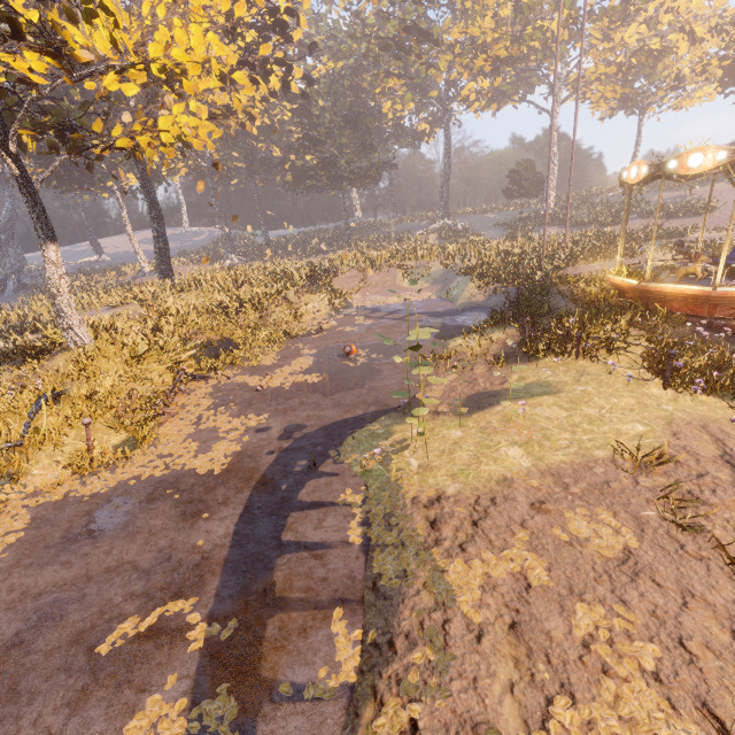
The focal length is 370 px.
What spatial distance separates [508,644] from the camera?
11.8 ft

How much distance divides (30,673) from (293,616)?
3021 millimetres

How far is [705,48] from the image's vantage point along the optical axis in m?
37.0

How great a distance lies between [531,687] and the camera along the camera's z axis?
326cm

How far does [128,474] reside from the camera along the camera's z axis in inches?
309

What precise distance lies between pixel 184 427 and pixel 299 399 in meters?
3.08

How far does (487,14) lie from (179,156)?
3639 centimetres

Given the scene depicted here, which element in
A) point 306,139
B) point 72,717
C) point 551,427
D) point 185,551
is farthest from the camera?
point 306,139

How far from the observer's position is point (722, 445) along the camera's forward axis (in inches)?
240

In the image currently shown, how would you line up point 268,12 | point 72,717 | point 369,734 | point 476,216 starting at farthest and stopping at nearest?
point 476,216, point 268,12, point 72,717, point 369,734

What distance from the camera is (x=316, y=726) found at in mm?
3533

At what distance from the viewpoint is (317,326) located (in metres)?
18.8

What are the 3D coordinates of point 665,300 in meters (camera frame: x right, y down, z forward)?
(9.76, -2.20, 12.04)

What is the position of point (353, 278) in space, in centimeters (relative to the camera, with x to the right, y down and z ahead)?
(-102, -632, 2611)

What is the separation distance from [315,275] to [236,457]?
58.8 ft

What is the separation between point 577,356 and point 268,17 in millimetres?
31278

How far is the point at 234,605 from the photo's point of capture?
4.79 metres

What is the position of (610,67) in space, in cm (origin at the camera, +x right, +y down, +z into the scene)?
(2509, -3103, 3797)

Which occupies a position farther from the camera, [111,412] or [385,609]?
[111,412]

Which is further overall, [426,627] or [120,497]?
[120,497]

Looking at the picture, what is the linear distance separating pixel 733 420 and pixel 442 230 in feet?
155

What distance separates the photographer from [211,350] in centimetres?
1505

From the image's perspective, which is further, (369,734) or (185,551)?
(185,551)
